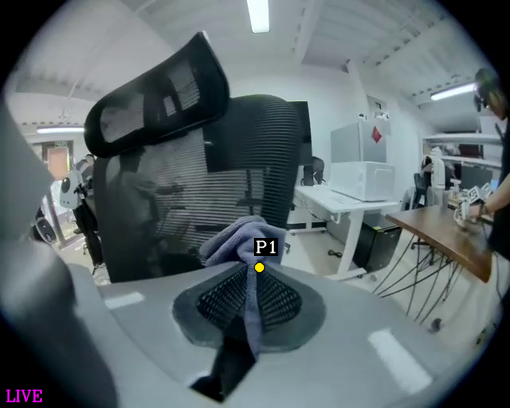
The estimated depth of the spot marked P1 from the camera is 0.095 m.
